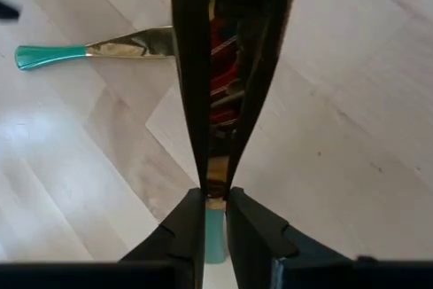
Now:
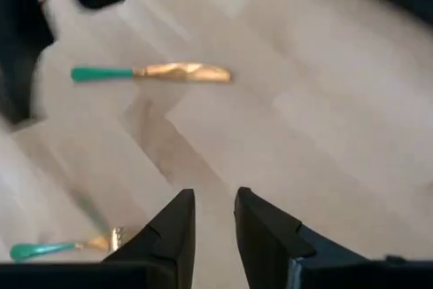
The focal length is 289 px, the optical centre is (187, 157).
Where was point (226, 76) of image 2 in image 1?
hidden
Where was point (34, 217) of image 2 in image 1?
[32, 246]
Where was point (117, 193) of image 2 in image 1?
[104, 231]
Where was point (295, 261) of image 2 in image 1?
on the gripper
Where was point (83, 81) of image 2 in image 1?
[34, 69]
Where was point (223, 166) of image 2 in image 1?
hidden
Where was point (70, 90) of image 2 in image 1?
[24, 85]
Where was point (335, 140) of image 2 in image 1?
out of view
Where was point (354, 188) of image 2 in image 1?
out of view
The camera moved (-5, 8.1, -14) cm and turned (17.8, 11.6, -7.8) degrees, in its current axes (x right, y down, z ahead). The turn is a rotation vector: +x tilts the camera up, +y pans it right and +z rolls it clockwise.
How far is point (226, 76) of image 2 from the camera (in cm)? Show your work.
Same point in image 1: hidden, so can't triangulate
Depth by eye ≈ 32.4 cm
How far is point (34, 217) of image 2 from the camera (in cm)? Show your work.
Same point in image 1: (32, 246)
Lens distortion: small
With the camera's turn undone = (32, 246) rotated by (-17.8, -11.6, 7.8) degrees = (-114, 349)
Parallax in x = -114 - 34 = -148 px
Pixels from centre = -114 - 187 = -301 px
Depth = (focal length × move right - pixels from centre × move ahead) / parallax = (289 × (-5) - (-301) × (-14)) / (-148) = (-1445 - 4214) / (-148) = -5659 / (-148) = 38.2 cm
